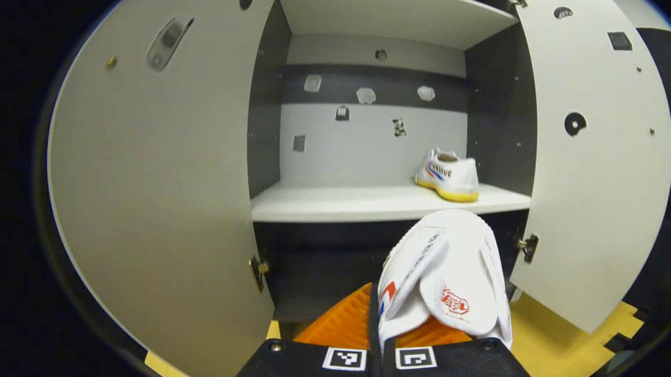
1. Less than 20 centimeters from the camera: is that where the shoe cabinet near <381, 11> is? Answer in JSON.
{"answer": false}
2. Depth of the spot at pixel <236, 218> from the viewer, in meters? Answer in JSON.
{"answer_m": 0.256}
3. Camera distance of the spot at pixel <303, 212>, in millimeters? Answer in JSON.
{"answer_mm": 293}
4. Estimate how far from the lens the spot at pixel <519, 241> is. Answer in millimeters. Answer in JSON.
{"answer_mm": 300}
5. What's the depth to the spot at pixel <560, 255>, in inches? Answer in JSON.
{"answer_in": 8.3}
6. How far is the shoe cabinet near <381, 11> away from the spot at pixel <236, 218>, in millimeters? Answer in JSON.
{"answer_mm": 508}
